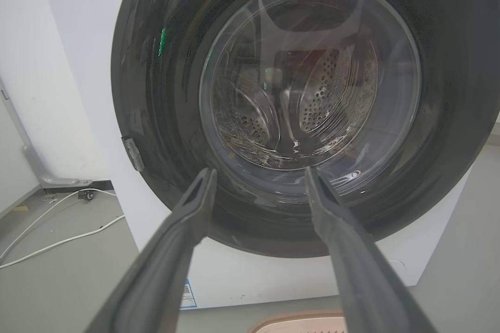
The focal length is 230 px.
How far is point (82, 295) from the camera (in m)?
0.585
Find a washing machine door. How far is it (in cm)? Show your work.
Location: (165, 115)
Endpoints: (119, 129), (491, 129)
Apparent size = 491 − 119 = 372 px
Actual size ≈ 48.9 cm
Depth = focal length × actual size / apparent size = 230 × 48.9 / 372 = 30.2 cm
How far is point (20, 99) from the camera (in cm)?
81.8
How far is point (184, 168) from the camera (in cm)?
32.2
